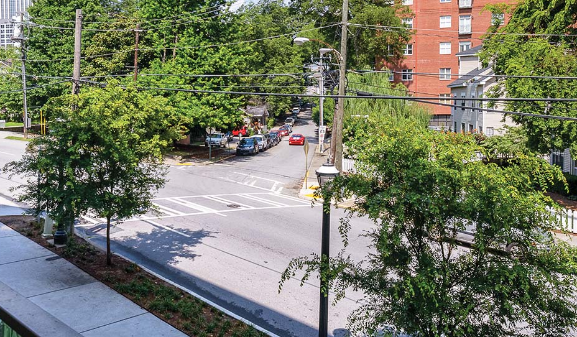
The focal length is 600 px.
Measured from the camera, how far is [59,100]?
14883mm

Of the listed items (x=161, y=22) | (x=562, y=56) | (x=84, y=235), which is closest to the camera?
(x=84, y=235)

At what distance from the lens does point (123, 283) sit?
13331mm

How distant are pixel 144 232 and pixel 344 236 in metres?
11.5

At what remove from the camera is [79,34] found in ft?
87.5

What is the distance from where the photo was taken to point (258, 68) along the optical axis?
39.7 m

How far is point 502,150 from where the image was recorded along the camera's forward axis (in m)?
21.4

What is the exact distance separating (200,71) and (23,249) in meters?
20.3

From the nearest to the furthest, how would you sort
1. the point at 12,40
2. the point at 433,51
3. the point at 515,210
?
the point at 515,210 < the point at 12,40 < the point at 433,51

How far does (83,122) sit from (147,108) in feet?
5.38

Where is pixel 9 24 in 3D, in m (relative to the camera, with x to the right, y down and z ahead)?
(-22.56, -11.62, 47.97)

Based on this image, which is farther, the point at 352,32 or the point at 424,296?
the point at 352,32

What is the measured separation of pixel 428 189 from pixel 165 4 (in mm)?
32496

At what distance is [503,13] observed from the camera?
24.9 meters

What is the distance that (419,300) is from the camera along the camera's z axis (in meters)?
7.15

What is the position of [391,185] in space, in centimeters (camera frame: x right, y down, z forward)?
(123, 20, 729)

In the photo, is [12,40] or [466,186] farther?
[12,40]

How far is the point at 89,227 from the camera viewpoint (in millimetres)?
18464

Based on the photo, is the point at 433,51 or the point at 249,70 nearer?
the point at 249,70

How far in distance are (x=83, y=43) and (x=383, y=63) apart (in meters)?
24.4

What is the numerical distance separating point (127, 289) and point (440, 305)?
7983 mm

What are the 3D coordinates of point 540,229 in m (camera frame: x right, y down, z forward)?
(2.93, 0.70, 7.15)

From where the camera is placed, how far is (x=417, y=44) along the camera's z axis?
2180 inches
